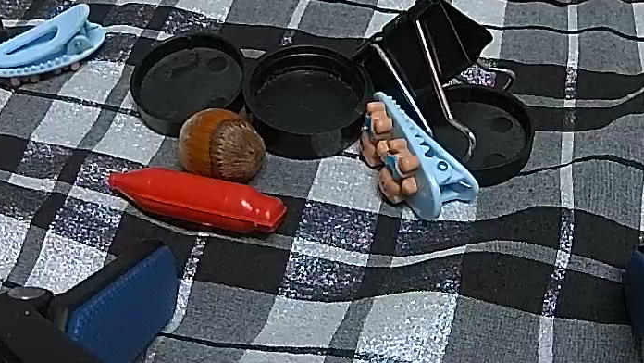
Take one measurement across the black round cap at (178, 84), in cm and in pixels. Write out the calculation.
Actual span ≈ 3.5 cm
Edges: (133, 102), (244, 59)
Span in the image = √((244 - 133)² + (102 - 59)²) = 119 px
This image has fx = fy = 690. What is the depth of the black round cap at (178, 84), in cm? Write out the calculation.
Depth = focal length · actual span / span in the image = 690 · 3.5 / 119 = 20.3 cm
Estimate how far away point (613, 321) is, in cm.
14.6
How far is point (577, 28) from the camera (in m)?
0.219
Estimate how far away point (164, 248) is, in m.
0.124
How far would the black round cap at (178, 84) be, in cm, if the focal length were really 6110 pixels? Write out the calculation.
Depth = focal length · actual span / span in the image = 6110 · 3.5 / 119 = 179.7 cm
